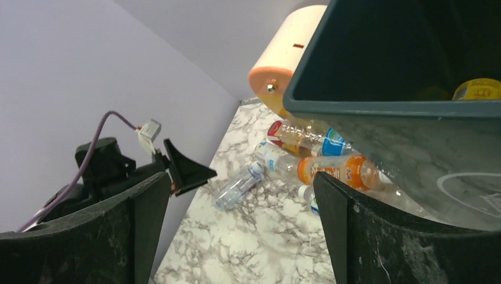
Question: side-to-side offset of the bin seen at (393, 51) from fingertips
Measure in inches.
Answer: Right 7.4 inches

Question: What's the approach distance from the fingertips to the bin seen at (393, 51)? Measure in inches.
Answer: 8.4 inches

